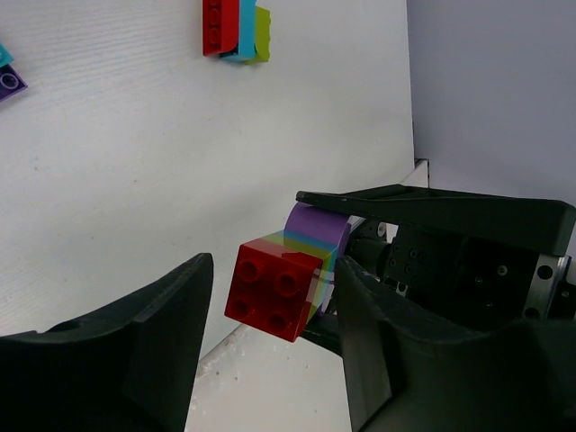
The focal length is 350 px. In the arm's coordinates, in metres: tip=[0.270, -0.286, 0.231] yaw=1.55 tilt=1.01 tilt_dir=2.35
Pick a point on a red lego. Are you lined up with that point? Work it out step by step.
Red lego: at (274, 279)
Spot straight below the gripper: (271, 261)
Gap right in the picture ≈ -0.010 m
Gap up in the picture ≈ -0.002 m
Picture right, in the arm's axes = (cos(yaw), sin(yaw)) = (cos(1.55), sin(1.55)) = (0.021, 1.000)
Picture up, in the arm's axes = (-sin(yaw), cos(yaw)) = (-1.000, 0.021)
Move = gap right × picture right + gap up × picture up = -0.010 × (0.021, 1.000) + (-0.002) × (-1.000, 0.021) = (0.002, -0.010) m
Target = tip + move = (0.270, -0.286) + (0.002, -0.010) = (0.272, -0.296) m
Distance to move = √(0.002² + (-0.010)²) = 0.010 m
Lined up (within 0.02 m)? 0.010 < 0.02, so yes
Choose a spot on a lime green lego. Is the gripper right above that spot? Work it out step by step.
Lime green lego: at (263, 13)
Spot straight below the gripper: (271, 261)
Gap right in the picture ≈ 0.161 m (measured parallel to the ground, though from here the point appears left of the landing spot)
Gap up in the picture ≈ 0.169 m
Picture right, in the arm's axes = (cos(yaw), sin(yaw)) = (cos(1.55), sin(1.55)) = (0.021, 1.000)
Picture up, in the arm's axes = (-sin(yaw), cos(yaw)) = (-1.000, 0.021)
Move = gap right × picture right + gap up × picture up = 0.161 × (0.021, 1.000) + 0.169 × (-1.000, 0.021) = (-0.166, 0.165) m
Target = tip + move = (0.270, -0.286) + (-0.166, 0.165) = (0.104, -0.121) m
Distance to move = √((-0.166)² + 0.165²) = 0.234 m
Lined up (within 0.02 m)? 0.234 ≥ 0.02, so no
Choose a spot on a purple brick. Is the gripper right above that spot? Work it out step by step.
Purple brick: at (14, 87)
Spot straight below the gripper: (271, 261)
Gap right in the picture ≈ -0.042 m
Gap up in the picture ≈ 0.082 m
Picture right, in the arm's axes = (cos(yaw), sin(yaw)) = (cos(1.55), sin(1.55)) = (0.021, 1.000)
Picture up, in the arm's axes = (-sin(yaw), cos(yaw)) = (-1.000, 0.021)
Move = gap right × picture right + gap up × picture up = -0.042 × (0.021, 1.000) + 0.082 × (-1.000, 0.021) = (-0.083, -0.040) m
Target = tip + move = (0.270, -0.286) + (-0.083, -0.040) = (0.187, -0.326) m
Distance to move = √((-0.083)² + (-0.040)²) = 0.092 m
Lined up (within 0.02 m)? 0.092 ≥ 0.02, so no
